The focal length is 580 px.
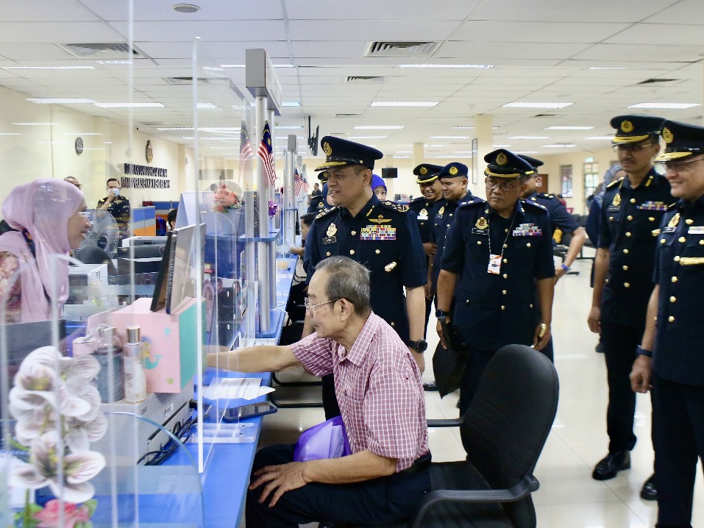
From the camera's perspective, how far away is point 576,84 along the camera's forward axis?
744 cm

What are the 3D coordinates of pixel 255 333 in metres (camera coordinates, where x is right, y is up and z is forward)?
(-0.43, -0.31, 2.61)

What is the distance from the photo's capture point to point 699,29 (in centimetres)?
461

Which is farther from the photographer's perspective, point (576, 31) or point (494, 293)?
point (576, 31)

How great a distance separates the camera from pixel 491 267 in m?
2.52

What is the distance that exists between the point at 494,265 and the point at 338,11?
2.64m

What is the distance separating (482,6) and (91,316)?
390 centimetres

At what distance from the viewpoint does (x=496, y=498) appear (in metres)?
1.41

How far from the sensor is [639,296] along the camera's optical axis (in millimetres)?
2516

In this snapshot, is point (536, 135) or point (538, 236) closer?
point (538, 236)

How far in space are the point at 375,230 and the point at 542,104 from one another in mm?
7863

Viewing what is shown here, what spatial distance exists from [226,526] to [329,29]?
4332 mm

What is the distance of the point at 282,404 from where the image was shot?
3.71 meters

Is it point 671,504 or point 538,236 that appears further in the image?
point 538,236

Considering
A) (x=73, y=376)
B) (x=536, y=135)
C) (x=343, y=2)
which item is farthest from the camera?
(x=536, y=135)

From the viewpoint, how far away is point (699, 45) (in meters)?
5.12

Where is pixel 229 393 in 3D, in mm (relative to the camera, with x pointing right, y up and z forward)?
(-361, -380, 1723)

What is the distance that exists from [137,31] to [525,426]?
182 inches

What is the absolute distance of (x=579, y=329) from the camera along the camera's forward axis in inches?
226

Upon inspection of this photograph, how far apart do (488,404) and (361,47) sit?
4378 mm

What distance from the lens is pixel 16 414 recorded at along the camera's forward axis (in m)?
0.62

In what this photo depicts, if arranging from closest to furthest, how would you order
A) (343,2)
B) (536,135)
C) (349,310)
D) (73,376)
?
(73,376) < (349,310) < (343,2) < (536,135)

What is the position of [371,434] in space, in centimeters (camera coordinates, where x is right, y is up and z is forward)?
(5, -44, 150)
